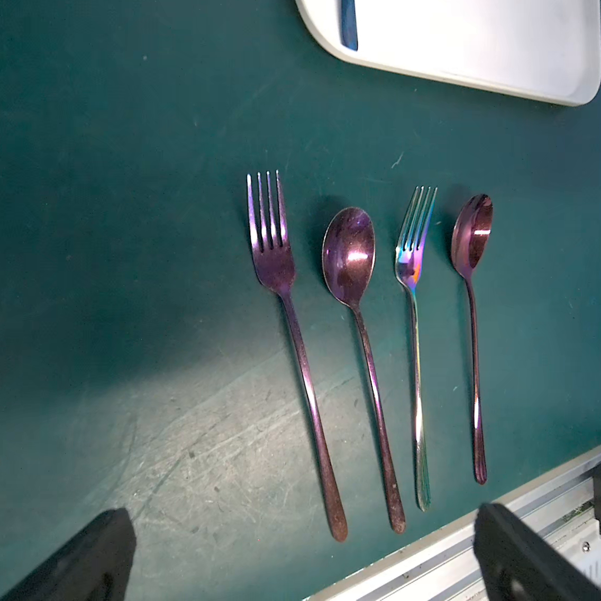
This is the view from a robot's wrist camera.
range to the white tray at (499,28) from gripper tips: 338 mm.
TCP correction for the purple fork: Left 20 mm; up 22 mm.
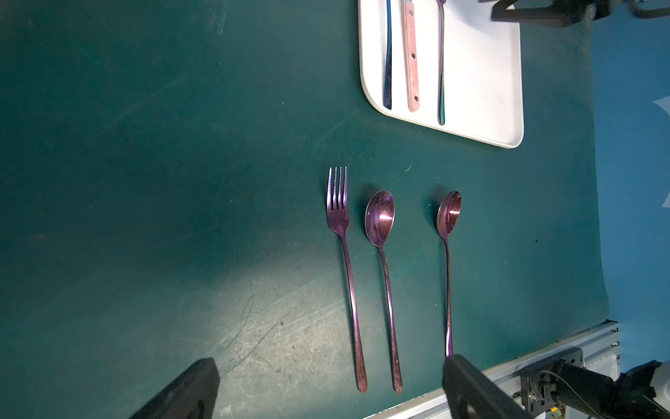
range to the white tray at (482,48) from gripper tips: 433 mm.
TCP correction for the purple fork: Right 5 mm; up 1 mm.
